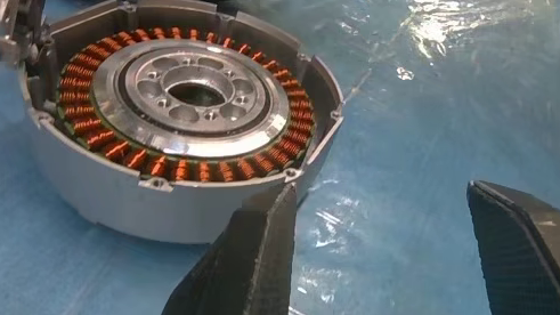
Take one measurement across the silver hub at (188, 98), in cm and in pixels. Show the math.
Actual span ≈ 5.7 cm
Opposite edges: (93, 89), (288, 108)
Apparent span = √((288 − 93)² + (108 − 89)²) = 196 px
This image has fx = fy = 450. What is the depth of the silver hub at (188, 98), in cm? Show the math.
Distance from the camera = focal length × actual span ÷ apparent span = 450 × 5.7 ÷ 196 = 13.1 cm
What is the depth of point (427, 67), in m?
0.26
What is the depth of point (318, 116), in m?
0.15
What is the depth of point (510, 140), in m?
0.23
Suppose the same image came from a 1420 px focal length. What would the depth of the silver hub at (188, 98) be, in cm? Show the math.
Distance from the camera = focal length × actual span ÷ apparent span = 1420 × 5.7 ÷ 196 = 41.3 cm
